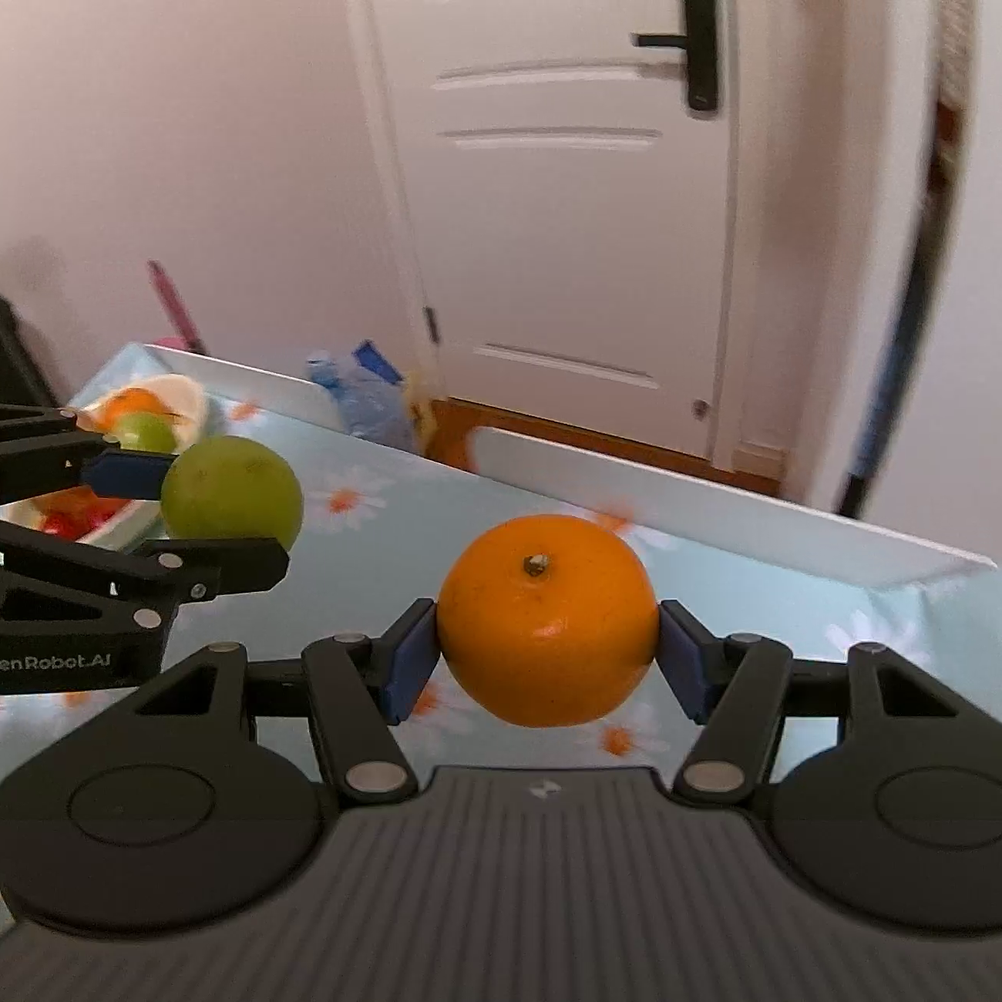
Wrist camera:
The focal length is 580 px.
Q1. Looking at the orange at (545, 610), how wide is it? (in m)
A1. About 0.048 m.

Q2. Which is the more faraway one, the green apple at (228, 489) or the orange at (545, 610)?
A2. The green apple.

